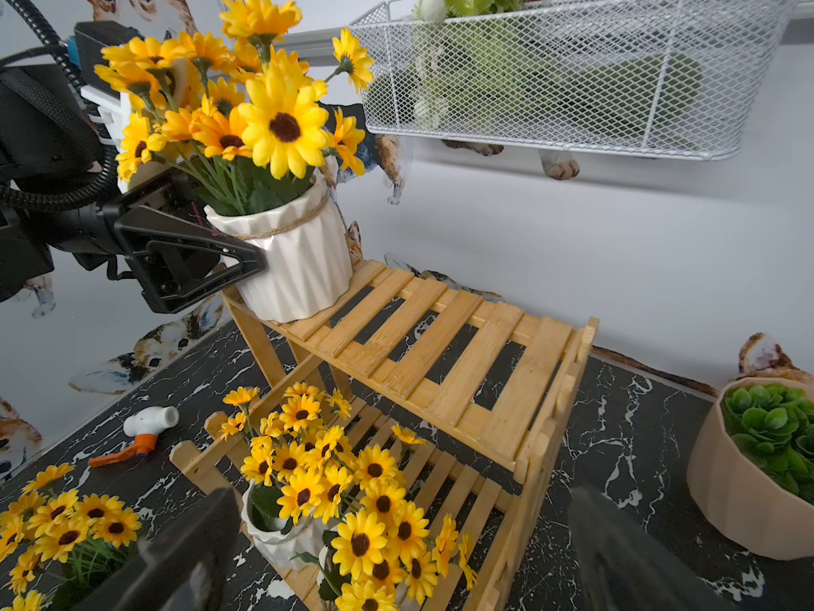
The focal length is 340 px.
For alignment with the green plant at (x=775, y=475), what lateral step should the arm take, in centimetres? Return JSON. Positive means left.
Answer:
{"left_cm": -32.7}
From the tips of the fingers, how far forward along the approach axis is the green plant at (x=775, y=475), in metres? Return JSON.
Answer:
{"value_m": 0.149}
